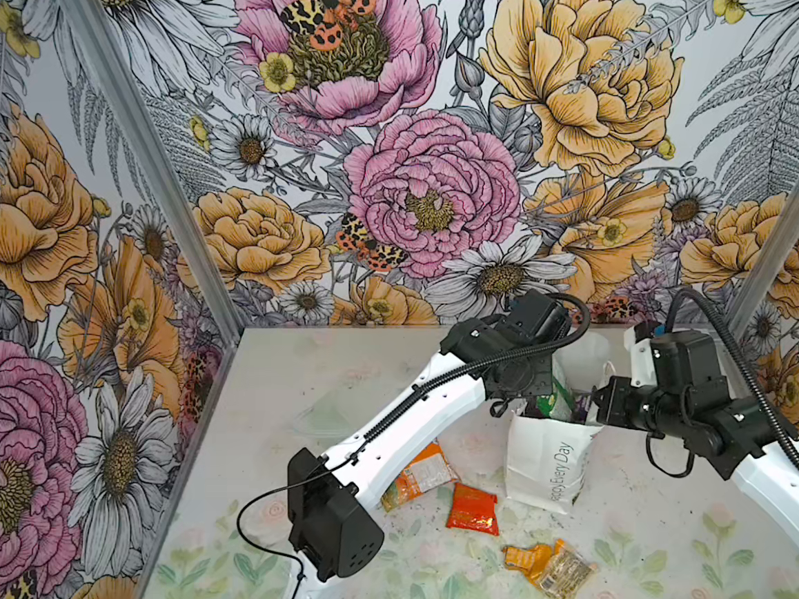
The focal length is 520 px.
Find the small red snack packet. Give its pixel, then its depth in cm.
(469, 508), 92.3 cm
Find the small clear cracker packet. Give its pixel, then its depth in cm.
(565, 573), 85.7 cm
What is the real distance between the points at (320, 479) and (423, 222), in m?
0.693
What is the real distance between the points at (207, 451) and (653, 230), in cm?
99.9
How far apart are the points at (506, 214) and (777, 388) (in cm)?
68.6
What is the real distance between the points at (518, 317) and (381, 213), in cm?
53.1
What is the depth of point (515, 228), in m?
1.062
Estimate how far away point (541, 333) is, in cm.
63.7
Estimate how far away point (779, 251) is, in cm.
108.4
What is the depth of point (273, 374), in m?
1.141
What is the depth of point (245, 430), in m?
1.045
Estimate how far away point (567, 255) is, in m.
1.117
